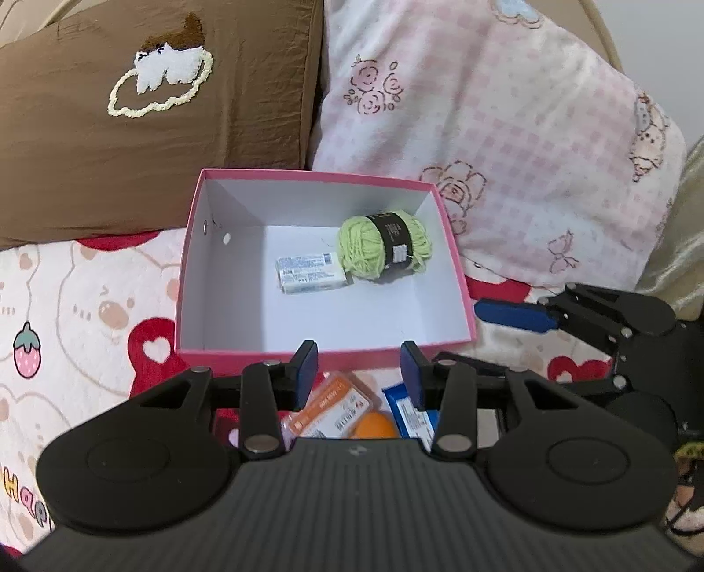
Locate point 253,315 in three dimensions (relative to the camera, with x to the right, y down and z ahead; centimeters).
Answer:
(-12.1, 5.0, 37.0)

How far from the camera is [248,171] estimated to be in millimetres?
333

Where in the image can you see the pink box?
(247,351)

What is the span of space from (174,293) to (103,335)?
111 mm

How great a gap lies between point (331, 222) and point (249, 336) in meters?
0.19

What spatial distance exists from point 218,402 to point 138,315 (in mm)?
332

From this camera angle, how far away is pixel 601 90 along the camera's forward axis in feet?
0.95

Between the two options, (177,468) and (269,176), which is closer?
(177,468)

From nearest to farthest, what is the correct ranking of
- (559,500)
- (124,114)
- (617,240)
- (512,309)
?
(559,500) → (512,309) → (124,114) → (617,240)

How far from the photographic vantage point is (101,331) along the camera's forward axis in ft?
1.02

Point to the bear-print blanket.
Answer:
(65, 308)

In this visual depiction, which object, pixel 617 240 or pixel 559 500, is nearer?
pixel 559 500

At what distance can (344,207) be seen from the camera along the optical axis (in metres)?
0.41

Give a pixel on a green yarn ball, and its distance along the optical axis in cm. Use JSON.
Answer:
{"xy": [378, 247], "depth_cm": 37.2}

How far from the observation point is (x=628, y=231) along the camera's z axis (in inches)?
15.72

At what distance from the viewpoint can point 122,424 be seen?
0.06m

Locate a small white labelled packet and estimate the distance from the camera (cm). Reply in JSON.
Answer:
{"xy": [309, 273], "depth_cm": 38.8}

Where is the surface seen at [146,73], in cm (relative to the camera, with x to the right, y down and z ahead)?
(-24.6, -23.3, 27.2)

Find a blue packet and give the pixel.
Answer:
[407, 413]

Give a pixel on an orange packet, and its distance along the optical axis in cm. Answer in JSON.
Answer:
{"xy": [338, 407], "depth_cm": 32.0}

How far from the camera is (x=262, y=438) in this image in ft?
0.20

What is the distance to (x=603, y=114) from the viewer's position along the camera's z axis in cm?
30.8

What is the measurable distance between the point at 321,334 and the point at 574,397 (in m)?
0.33
